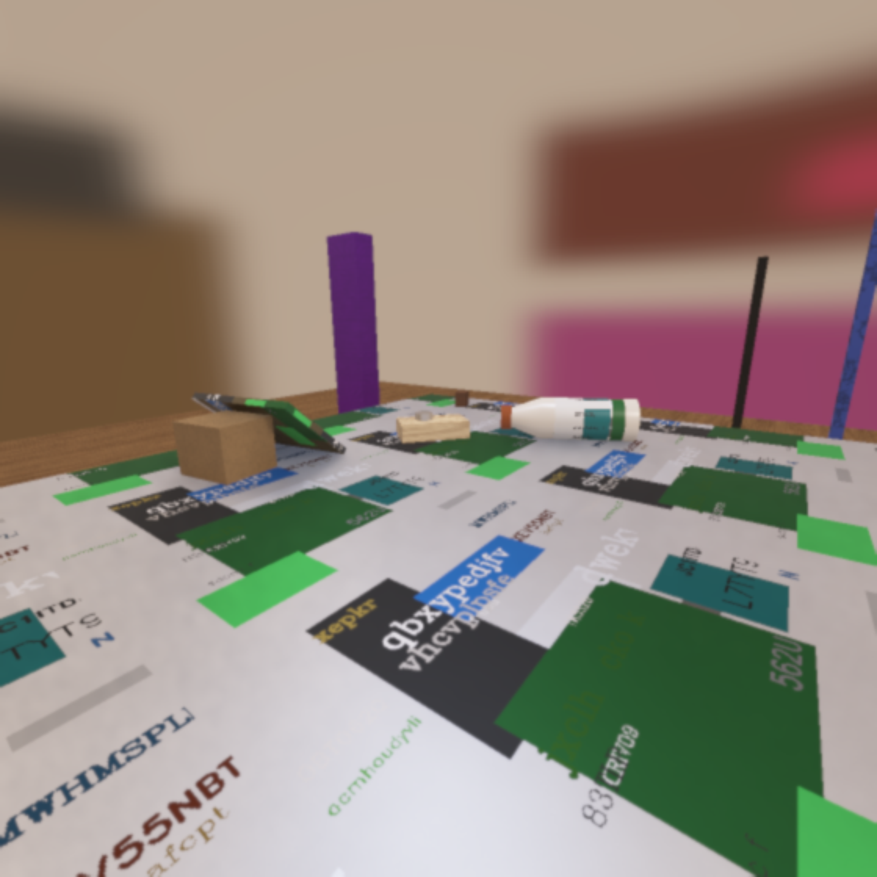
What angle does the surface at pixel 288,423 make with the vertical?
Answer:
51°
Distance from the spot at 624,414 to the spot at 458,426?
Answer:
194 mm
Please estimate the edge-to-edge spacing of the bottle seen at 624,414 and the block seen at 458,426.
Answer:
38 mm
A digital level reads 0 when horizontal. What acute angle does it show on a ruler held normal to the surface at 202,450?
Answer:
0°
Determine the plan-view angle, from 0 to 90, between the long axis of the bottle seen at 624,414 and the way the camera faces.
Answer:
79°
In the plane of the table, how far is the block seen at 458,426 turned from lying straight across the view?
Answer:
14°
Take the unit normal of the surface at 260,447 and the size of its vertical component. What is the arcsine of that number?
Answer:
0°
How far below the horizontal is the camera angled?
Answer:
15°
